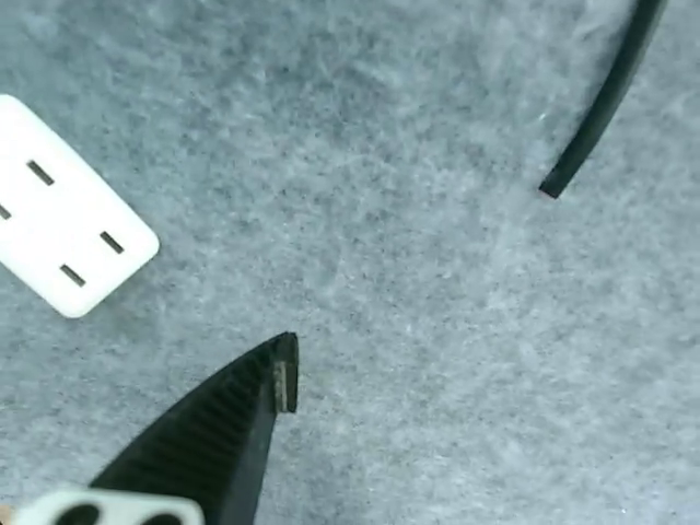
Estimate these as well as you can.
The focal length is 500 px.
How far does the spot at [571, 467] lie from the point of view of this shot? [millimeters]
The spot at [571, 467] lies at roughly 196 millimeters from the camera.
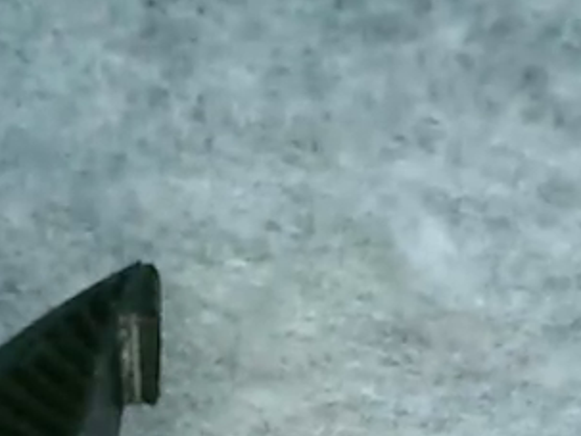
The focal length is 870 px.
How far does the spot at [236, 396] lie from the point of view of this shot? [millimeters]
The spot at [236, 396] lies at roughly 149 millimeters from the camera.
